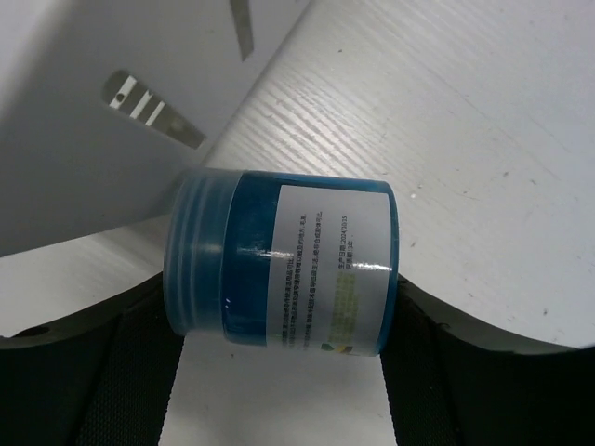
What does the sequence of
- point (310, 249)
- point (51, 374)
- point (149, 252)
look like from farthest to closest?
1. point (149, 252)
2. point (310, 249)
3. point (51, 374)

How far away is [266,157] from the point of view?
0.551 feet

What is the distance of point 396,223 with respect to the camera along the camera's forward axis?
110mm

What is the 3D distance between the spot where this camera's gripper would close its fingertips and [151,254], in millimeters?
65

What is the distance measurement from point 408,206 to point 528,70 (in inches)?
3.46

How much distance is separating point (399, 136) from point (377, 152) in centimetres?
1.3

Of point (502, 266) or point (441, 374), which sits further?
point (502, 266)

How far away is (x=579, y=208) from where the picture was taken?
184 mm

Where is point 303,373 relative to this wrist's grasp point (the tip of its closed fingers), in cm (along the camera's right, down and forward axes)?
(0.9, 5.6, 3.2)

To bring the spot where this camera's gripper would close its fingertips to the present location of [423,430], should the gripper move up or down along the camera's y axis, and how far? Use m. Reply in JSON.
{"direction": "down", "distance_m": 0.033}

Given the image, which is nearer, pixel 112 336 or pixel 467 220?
pixel 112 336

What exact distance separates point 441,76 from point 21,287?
21.8cm

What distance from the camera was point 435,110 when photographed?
0.566ft

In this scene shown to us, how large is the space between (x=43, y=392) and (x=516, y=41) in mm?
219

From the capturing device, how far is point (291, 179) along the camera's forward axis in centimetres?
11.8

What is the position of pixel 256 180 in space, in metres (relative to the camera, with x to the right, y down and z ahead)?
(-0.013, -0.015, 0.116)

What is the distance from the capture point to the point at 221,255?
104 millimetres

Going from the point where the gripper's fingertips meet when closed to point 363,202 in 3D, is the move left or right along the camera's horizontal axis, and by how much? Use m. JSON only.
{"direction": "right", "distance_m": 0.027}

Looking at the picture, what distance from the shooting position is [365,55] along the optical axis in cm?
16.7

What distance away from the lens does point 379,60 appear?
0.550 ft

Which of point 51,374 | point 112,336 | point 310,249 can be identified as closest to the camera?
point 51,374

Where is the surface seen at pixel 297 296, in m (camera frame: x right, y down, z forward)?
(0.000, 0.020, 0.105)

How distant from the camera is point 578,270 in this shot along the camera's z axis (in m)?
0.188

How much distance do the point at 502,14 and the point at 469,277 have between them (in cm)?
12.7

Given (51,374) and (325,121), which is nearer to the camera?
(51,374)

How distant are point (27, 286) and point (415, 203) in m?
0.185

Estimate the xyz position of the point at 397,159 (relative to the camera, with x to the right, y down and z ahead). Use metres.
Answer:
(0.047, -0.033, 0.173)
